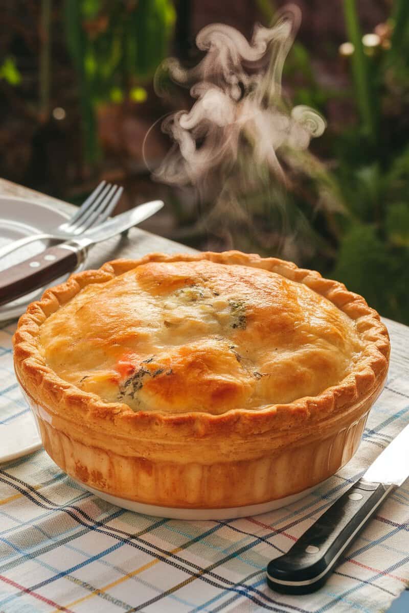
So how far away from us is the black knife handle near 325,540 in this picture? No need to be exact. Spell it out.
sixty-six centimetres
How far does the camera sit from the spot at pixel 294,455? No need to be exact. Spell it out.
sixty-nine centimetres
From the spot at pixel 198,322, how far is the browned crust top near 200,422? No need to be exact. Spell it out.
ten centimetres
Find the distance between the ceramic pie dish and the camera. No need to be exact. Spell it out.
sixty-nine centimetres
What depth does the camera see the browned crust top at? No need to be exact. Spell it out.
sixty-six centimetres
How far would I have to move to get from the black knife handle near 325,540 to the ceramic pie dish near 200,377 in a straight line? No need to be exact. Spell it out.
twelve centimetres
